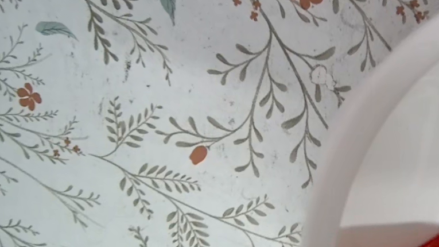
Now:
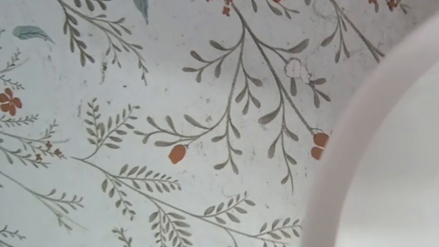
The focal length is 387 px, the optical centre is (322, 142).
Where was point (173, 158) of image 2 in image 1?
[194, 159]
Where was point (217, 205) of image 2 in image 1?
[237, 207]
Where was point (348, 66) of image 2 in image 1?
[373, 75]
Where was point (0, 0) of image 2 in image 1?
out of view
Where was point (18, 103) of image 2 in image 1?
[38, 98]
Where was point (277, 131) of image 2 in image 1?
[300, 136]
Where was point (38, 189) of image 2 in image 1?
[54, 185]
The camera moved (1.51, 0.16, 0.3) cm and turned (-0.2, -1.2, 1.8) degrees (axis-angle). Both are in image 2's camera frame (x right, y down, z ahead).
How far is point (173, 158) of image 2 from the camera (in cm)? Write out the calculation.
Same point in image 1: (194, 159)
Lens distortion: small
Without the rotation = (194, 159) rotated by (0.2, 1.2, -1.8) degrees = (204, 161)
Shift in x = 204 - 173 = 31 px
Pixels from centre = 204 - 322 = -118 px
Depth = (focal length * move right - pixels from centre * move ahead) / shift = (387 * 1.51 - (-118) * 0.3) / 31 = (584.37 - (-35.4)) / 31 = 619.77 / 31 = 20.0 cm
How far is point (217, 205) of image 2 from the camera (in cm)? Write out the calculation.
Same point in image 1: (237, 207)
Lens distortion: small
Without the rotation = (237, 207) rotated by (0.2, 1.2, -1.8) degrees = (248, 208)
Shift in x = 248 - 217 = 31 px
Pixels from centre = 248 - 322 = -74 px
Depth = (focal length * move right - pixels from centre * move ahead) / shift = (387 * 1.51 - (-74) * 0.3) / 31 = (584.37 - (-22.2)) / 31 = 606.57 / 31 = 19.6 cm
